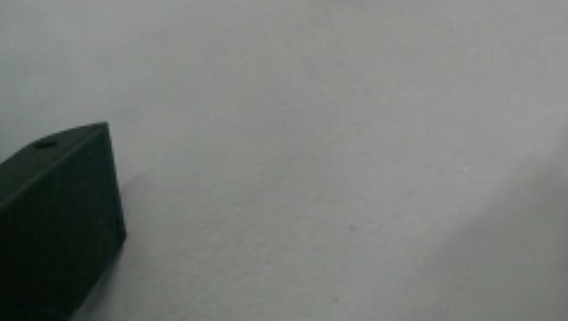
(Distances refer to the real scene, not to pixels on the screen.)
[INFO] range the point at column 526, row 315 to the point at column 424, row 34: 6.3 centimetres
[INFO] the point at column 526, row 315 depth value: 8.7 centimetres
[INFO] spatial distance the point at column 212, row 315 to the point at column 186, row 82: 4.9 centimetres
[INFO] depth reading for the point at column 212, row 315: 9.1 centimetres
